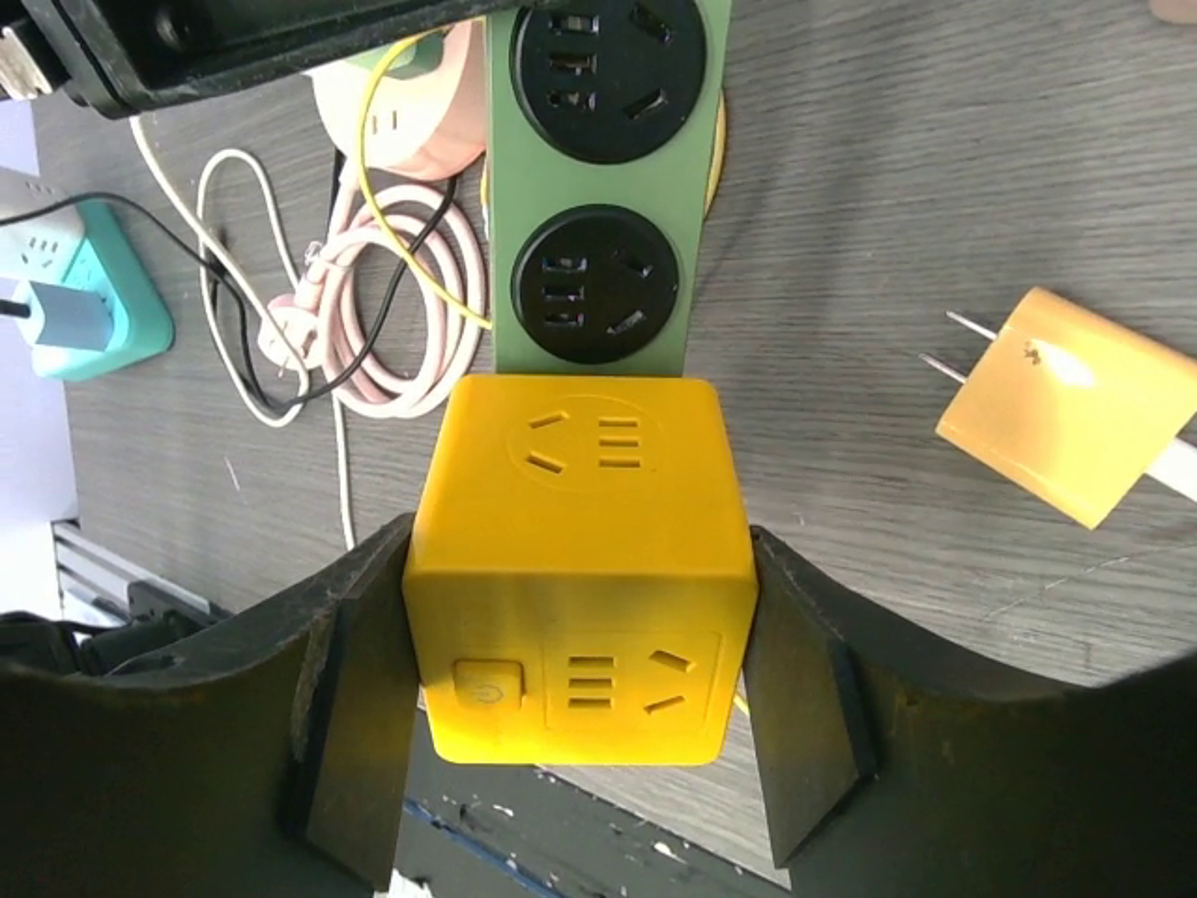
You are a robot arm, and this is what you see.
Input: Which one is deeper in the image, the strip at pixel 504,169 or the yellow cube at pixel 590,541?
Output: strip
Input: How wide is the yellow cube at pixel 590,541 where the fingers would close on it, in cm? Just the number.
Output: 5.6
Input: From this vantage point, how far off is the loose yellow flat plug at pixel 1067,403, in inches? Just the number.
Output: 6.4
